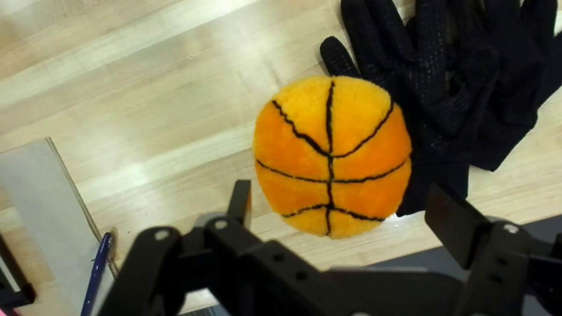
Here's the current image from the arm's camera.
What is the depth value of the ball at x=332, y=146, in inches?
That's 9 inches.
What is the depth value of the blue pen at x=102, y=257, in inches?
That's 15 inches.
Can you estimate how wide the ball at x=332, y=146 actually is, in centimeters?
About 12 centimeters, judging by the image.
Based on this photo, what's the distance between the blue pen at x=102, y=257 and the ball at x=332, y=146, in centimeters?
That's roughly 31 centimeters.
